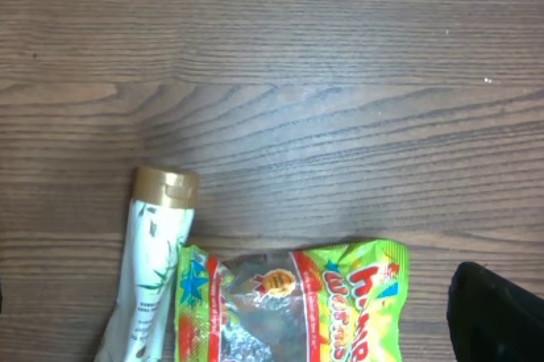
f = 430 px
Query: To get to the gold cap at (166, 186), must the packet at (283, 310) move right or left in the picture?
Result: left
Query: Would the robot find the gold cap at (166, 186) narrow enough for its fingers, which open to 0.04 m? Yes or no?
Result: Yes.
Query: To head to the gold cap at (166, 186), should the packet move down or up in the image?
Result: up
